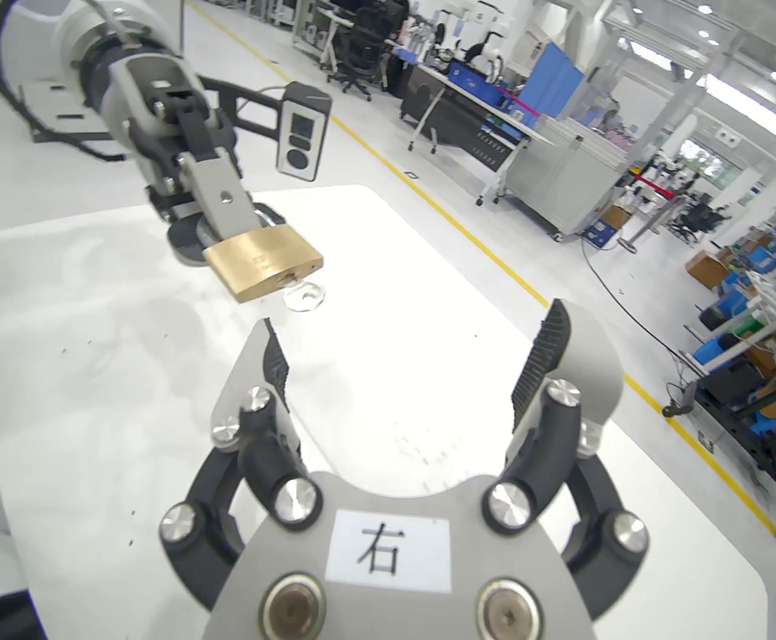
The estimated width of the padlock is 4.9 cm.
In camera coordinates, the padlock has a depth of 14.1 cm.
